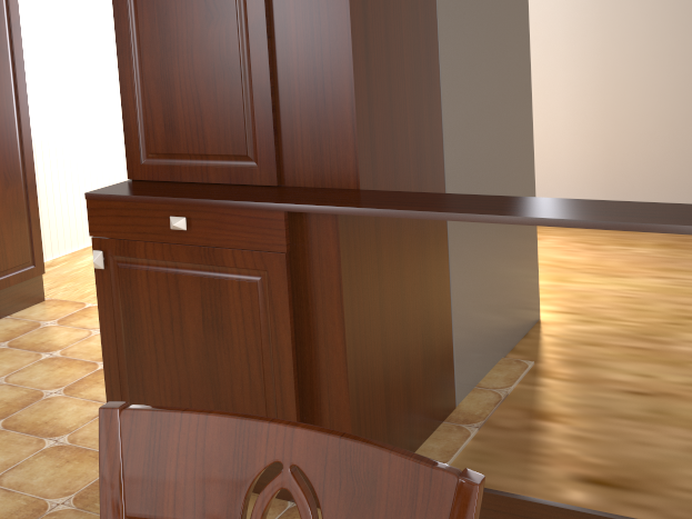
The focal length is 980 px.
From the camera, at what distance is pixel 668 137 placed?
5.34 m

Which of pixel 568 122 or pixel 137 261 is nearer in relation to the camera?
pixel 137 261

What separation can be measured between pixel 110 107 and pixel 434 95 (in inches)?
125

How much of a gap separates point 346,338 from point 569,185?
11.5ft

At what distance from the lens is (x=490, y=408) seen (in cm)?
314

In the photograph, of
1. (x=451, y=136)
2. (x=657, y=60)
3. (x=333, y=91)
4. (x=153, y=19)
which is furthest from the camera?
(x=657, y=60)

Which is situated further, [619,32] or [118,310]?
[619,32]

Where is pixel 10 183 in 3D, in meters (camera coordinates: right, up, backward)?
(-1.45, 0.32, -4.17)

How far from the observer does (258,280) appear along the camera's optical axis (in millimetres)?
2443

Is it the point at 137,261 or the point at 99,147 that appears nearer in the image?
the point at 137,261

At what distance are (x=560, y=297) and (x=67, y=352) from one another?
200 cm

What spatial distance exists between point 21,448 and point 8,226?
147cm

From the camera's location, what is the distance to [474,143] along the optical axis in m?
3.18

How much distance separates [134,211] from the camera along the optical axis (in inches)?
101

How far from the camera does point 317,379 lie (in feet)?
8.23

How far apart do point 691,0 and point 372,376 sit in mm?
3457

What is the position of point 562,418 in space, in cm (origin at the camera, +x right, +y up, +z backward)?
(64, -46, -307)

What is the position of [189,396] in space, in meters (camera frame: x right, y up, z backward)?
(-0.41, -0.36, -2.63)

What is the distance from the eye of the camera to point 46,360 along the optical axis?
3.71 metres

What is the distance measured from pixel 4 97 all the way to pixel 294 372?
231 centimetres

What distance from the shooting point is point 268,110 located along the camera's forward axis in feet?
8.18

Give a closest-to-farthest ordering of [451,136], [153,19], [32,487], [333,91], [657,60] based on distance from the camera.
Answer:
[333,91] < [153,19] < [32,487] < [451,136] < [657,60]

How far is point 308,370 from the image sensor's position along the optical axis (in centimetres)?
252
